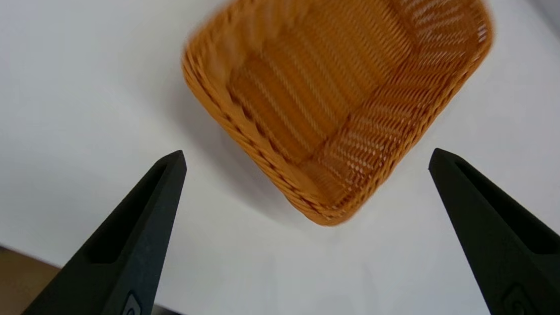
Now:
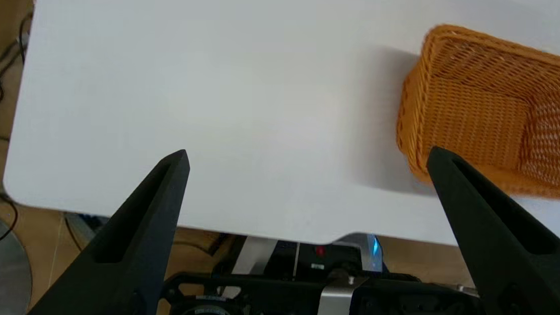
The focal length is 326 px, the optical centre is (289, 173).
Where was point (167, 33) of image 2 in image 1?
[151, 19]
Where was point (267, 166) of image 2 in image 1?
[219, 226]
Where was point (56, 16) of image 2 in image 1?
out of view
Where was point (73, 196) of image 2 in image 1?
out of view
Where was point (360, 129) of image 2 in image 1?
hidden
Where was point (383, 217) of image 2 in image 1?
out of view
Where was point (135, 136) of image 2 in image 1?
[53, 134]
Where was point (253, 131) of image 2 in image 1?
[216, 178]
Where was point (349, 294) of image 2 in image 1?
out of view
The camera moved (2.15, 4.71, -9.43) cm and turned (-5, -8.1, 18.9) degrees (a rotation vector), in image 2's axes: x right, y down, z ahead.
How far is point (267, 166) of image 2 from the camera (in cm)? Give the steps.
In image 1: (219, 226)
Lens distortion: small
Without the rotation = (219, 226) rotated by (5, 8.1, -18.9) degrees = (281, 209)
Parallax in y = 209 - 166 = 43 px
Pixels from centre = 209 - 173 = 36 px
Depth = (focal length * move down - pixels from centre * move ahead) / parallax = (326 * 4.71 - 36 * (-9.43)) / 43 = (1535.46 - (-339.48)) / 43 = 1874.94 / 43 = 43.6 cm
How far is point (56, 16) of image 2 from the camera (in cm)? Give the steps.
In image 1: out of view, so can't triangulate
Estimated depth ~ 36.8 cm
